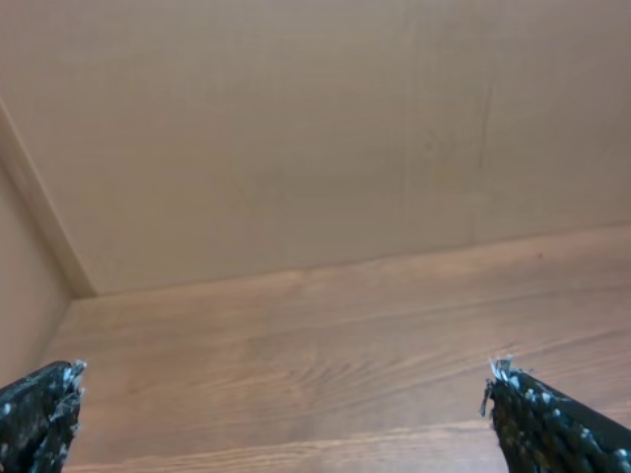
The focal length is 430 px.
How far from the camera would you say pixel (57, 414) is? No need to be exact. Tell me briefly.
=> That's 0.08 m.
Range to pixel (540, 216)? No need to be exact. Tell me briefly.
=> Estimated at 0.88 m.
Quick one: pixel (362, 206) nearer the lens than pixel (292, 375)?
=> nope
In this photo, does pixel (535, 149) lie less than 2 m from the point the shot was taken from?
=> yep
